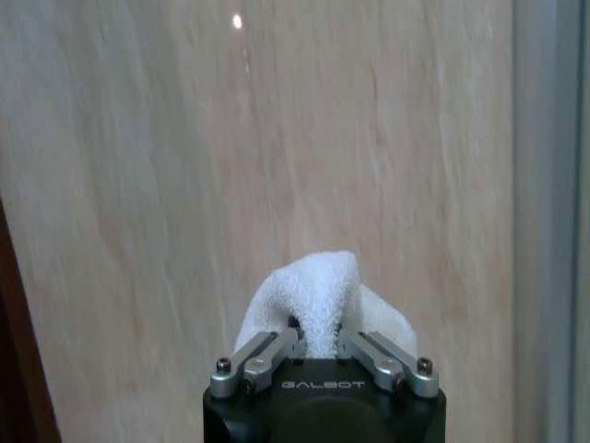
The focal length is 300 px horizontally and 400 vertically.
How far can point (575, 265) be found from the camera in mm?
281

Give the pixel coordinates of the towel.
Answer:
(316, 297)

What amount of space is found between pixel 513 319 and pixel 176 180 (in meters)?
0.375

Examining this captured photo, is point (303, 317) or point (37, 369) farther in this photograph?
point (37, 369)

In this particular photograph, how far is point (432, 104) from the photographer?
29.1 cm

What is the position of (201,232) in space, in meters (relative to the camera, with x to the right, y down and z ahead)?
(-0.095, 0.004, 0.291)

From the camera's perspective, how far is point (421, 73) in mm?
286

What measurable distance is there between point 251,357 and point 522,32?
33.3cm

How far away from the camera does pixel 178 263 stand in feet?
0.962

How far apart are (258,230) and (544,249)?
0.931 ft

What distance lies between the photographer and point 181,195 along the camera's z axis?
28.5 centimetres

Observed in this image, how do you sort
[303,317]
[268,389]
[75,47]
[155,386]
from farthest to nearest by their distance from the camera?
[155,386], [75,47], [303,317], [268,389]

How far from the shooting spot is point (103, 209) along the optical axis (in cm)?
28.1

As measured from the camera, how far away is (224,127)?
0.918 ft

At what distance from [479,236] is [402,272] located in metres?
0.087

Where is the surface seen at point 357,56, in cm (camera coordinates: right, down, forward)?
(5.6, -12.1, 28.0)

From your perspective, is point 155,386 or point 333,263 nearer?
point 333,263

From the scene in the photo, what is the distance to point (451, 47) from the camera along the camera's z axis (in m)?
0.284
